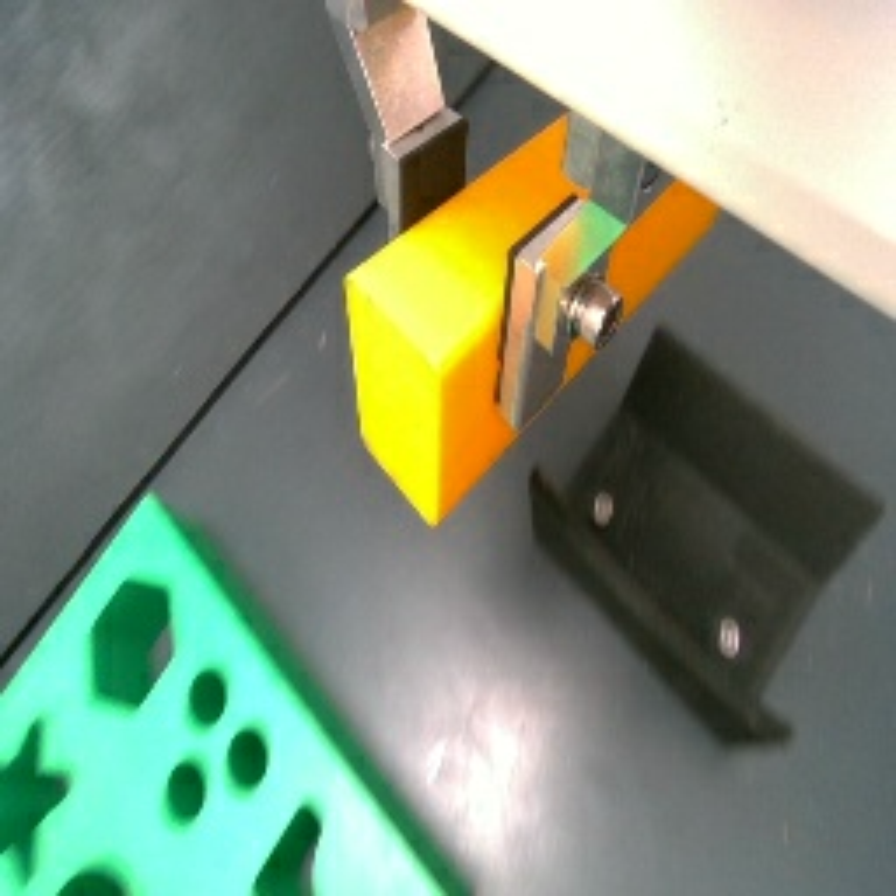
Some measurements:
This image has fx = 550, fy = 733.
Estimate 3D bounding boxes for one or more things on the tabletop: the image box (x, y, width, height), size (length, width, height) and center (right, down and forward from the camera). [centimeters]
1. black metal bracket: [532, 332, 350, 410]; [11.6, 10.7, 6.5]; [11.8, 2.6, 26.3] cm

